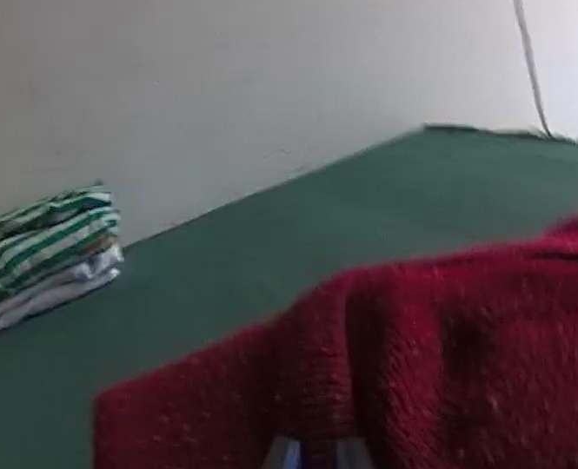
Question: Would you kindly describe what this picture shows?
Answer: A dark red fuzzy fabric item lies in front of the gripper on a green surface, with a small stack of folded cloth to the left and a pale wall behind.

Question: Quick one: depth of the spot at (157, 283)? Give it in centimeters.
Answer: 54.2

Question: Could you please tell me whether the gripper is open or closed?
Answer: It is open

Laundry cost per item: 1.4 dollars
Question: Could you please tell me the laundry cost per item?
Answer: 1.4 dollars

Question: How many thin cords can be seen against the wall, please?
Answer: One

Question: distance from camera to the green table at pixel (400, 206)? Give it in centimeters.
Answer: 54.3

